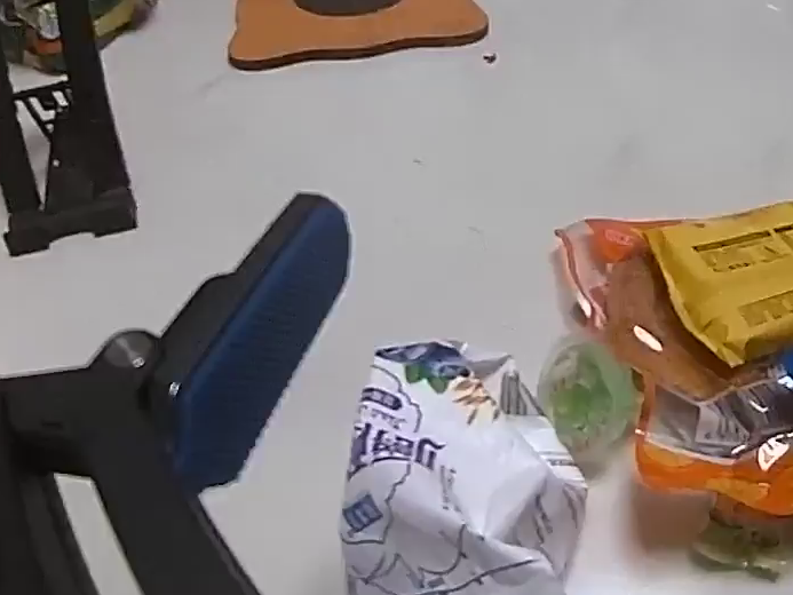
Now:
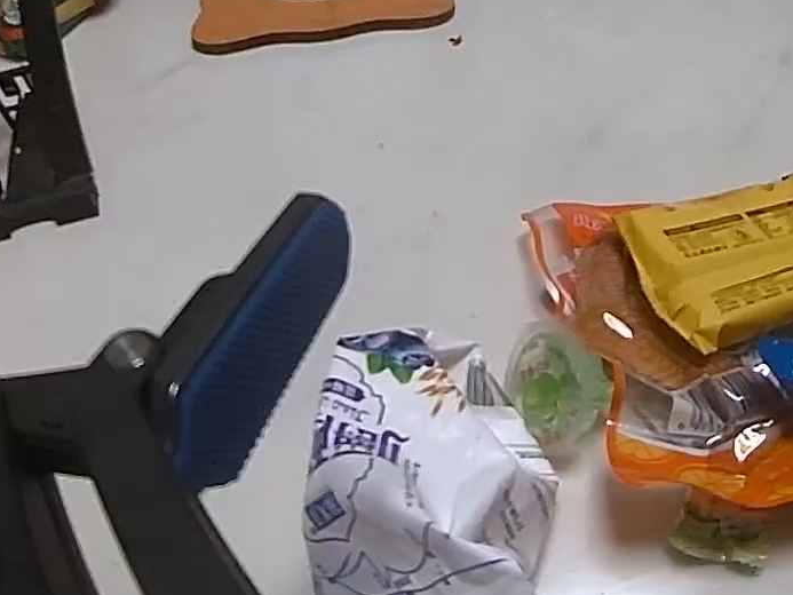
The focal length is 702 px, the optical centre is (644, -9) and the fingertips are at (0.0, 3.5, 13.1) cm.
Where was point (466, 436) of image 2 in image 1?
[500, 444]
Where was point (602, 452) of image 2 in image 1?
[631, 460]
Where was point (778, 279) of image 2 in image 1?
out of view
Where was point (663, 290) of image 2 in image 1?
[692, 304]
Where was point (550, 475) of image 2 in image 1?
[580, 482]
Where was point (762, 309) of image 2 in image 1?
[789, 323]
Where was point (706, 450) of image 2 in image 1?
[731, 459]
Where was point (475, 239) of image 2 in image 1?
[510, 255]
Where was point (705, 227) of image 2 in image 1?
[734, 243]
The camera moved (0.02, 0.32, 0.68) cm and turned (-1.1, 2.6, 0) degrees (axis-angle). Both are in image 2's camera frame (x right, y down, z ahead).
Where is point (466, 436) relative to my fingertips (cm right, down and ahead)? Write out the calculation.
In image 1: (500, 444)
Lens distortion: too large to triangulate
Depth by eye ≈ 16.0 cm
Right of the camera ≈ -4.9 cm
Down from the camera ≈ 12.2 cm
Offset = (right, down, depth) - fingertips = (-4.9, 12.2, 16.0) - (0.0, 3.5, 13.1) = (-4.9, 8.7, 2.9) cm
Is that point where the fingertips would close? no
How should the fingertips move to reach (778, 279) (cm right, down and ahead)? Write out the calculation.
In image 1: out of view, so can't triangulate
Depth by eye ≈ 23.1 cm
Right of the camera ≈ 4.8 cm
Down from the camera ≈ 10.2 cm
Offset = (right, down, depth) - fingertips = (4.8, 10.2, 23.1) - (0.0, 3.5, 13.1) = (4.8, 6.7, 10.0) cm
Is that point where the fingertips would close? no
